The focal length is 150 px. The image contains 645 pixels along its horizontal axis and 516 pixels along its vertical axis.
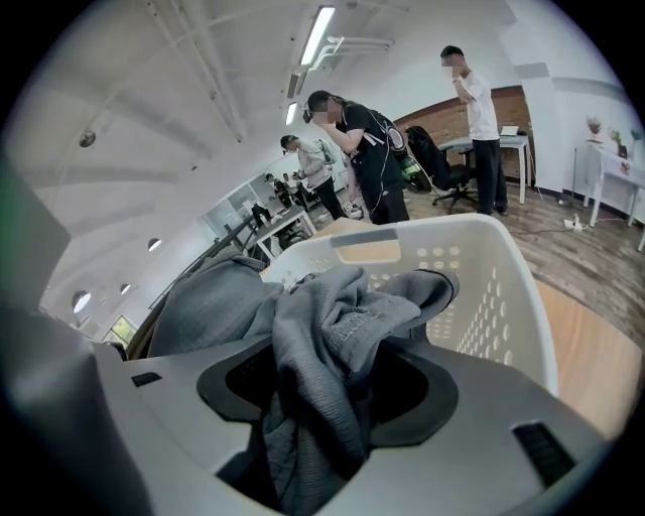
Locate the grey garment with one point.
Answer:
[332, 324]

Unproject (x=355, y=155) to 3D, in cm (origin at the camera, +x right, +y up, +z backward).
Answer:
(21.2, 70.0, -90.9)

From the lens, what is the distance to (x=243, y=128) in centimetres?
325.6

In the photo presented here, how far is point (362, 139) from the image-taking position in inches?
31.91

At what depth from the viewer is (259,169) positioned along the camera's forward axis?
15.864 feet

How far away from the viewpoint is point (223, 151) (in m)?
3.74

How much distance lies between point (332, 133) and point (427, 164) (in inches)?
46.03

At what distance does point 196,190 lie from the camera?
394.5 centimetres

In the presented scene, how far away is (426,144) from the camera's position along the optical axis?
3.645 feet

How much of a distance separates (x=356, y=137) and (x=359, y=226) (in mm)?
589

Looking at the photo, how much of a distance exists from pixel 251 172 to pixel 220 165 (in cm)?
113.4

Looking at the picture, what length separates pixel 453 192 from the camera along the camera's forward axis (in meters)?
1.57

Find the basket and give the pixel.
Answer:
(493, 282)

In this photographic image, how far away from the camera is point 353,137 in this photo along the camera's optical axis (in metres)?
0.77

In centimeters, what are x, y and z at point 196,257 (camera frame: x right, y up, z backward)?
(-461.2, 2.9, -452.1)
